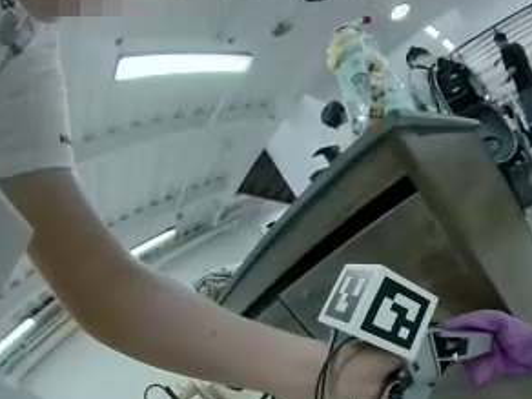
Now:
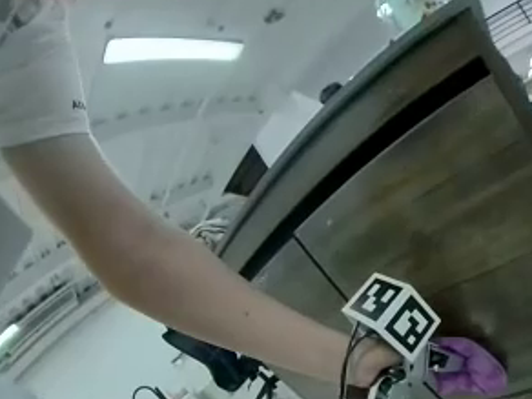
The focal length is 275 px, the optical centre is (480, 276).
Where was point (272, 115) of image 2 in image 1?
[284, 121]
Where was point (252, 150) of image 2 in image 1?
[264, 154]
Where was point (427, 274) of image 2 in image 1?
hidden
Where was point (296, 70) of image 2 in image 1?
[305, 78]
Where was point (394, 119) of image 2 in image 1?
[342, 224]
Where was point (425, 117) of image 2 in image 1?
[366, 225]
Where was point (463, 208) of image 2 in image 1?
hidden
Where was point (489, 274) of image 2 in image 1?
hidden
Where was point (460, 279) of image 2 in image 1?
hidden
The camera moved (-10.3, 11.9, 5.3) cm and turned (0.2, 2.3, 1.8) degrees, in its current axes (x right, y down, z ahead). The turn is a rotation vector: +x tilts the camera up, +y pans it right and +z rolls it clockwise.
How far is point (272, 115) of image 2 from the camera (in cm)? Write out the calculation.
Same point in image 1: (284, 121)
Lens distortion: too large to triangulate
Depth by eye ≈ 279.1 cm
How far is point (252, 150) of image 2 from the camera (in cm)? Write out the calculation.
Same point in image 1: (264, 154)
Lens distortion: too large to triangulate
Depth by eye ≈ 310.5 cm
